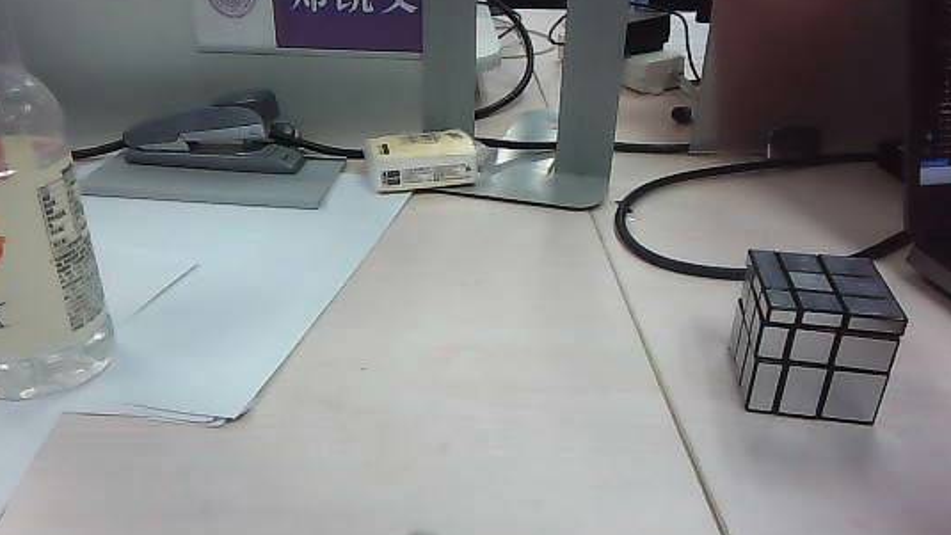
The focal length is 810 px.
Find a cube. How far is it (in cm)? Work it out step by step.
Pixel: (820, 317)
Opposite edges: (732, 326), (896, 344)
Size in the image = √((896 − 732)² + (344 − 326)²) = 165 px
Physical size ≈ 7.3 cm
Distance from the camera = focal length × physical size / size in the image = 810 × 7.3 / 165 = 35.8 cm
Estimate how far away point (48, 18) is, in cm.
61.8
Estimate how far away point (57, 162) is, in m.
0.349
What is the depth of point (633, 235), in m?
0.543
